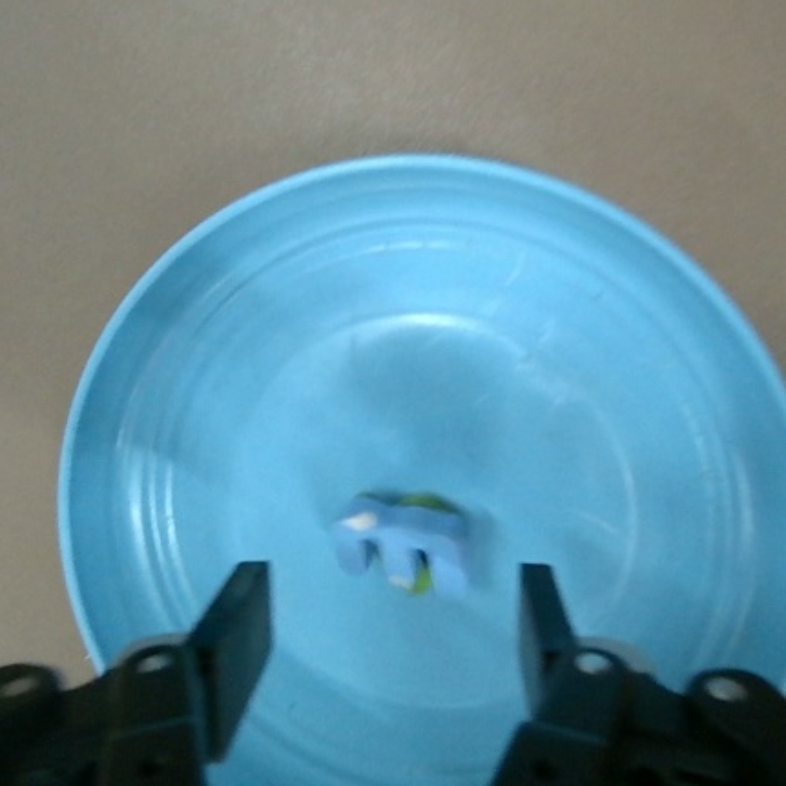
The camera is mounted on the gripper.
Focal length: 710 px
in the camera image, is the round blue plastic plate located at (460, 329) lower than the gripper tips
no
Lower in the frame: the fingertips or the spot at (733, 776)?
the spot at (733, 776)
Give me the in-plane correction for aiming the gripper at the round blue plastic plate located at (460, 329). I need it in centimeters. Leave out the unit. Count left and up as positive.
[-2, +7]
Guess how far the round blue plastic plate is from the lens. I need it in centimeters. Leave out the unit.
19
